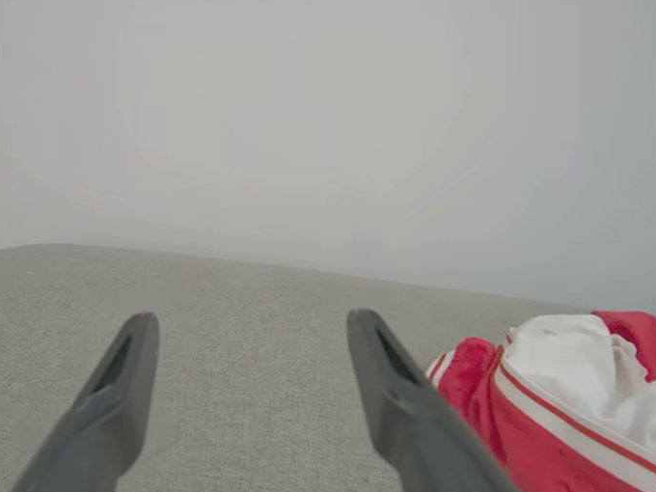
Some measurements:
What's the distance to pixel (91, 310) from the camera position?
About 14.9 inches
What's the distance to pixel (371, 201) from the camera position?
About 26.8 inches
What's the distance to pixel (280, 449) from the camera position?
About 10.8 inches
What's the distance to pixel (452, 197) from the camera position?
About 27.3 inches
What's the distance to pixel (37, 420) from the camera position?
About 10.3 inches
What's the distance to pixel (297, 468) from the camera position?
About 10.5 inches
